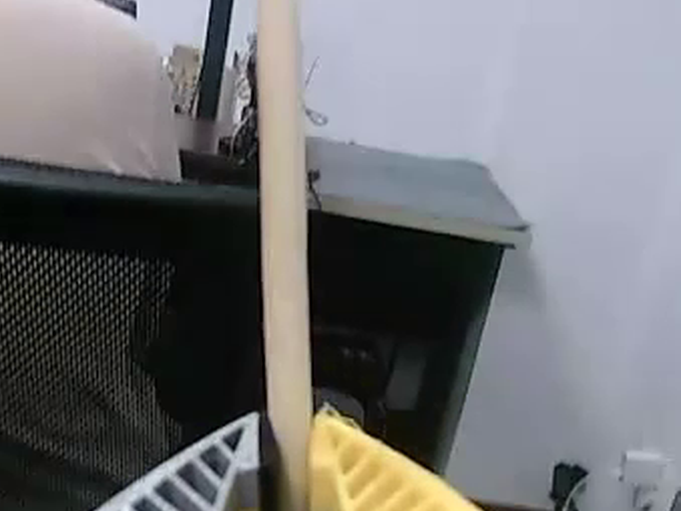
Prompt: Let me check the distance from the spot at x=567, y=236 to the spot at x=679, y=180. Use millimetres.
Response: 243mm

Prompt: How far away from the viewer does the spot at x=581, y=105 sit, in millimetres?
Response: 1747mm

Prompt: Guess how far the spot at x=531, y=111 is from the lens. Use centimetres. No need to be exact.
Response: 180cm

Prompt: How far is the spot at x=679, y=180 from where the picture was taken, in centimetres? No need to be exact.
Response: 165cm

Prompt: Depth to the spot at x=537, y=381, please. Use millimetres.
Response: 1874mm

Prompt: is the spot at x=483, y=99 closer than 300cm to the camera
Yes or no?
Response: Yes

